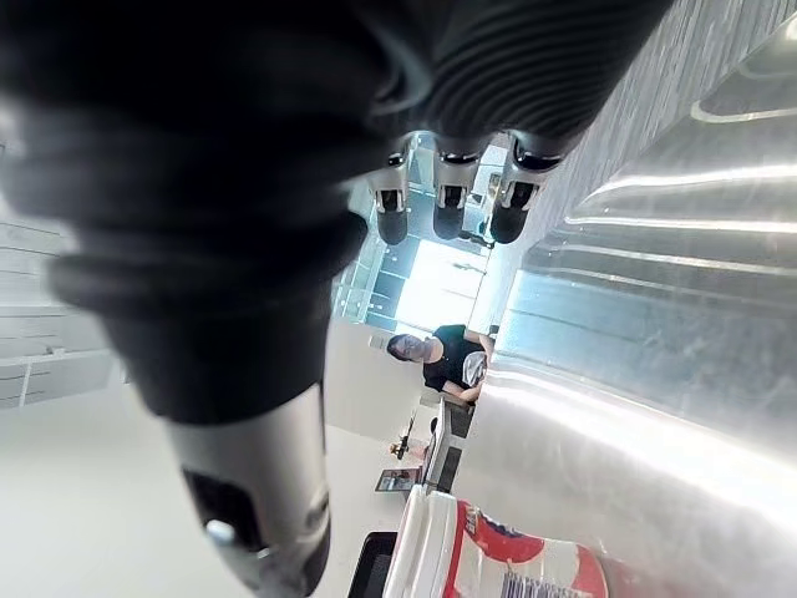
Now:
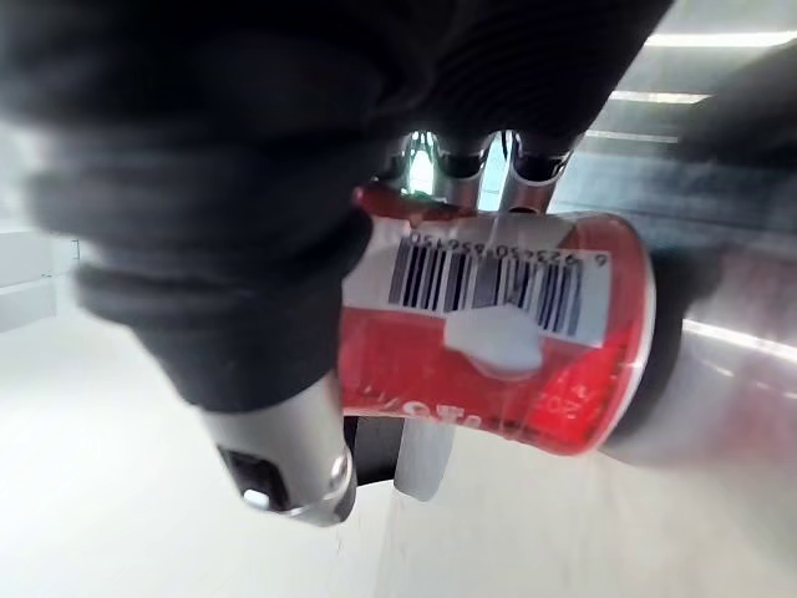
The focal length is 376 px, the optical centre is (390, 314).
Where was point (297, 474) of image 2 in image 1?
on the gripper
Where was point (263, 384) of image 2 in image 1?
on the gripper
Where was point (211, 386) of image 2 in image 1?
on the gripper
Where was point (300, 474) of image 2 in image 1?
on the gripper
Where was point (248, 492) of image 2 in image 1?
on the gripper
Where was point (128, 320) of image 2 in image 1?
on the gripper
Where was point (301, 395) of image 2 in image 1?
on the gripper
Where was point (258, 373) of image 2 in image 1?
on the gripper
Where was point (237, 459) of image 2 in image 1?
on the gripper
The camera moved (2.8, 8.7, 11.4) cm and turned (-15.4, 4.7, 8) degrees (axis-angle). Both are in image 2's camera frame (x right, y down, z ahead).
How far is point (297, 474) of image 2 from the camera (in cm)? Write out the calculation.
In image 1: it moves with the camera, so can't triangulate
Depth by eye ≈ 8.5 cm
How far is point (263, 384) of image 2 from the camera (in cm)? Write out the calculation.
In image 1: it moves with the camera, so can't triangulate
Depth by eye ≈ 6.7 cm
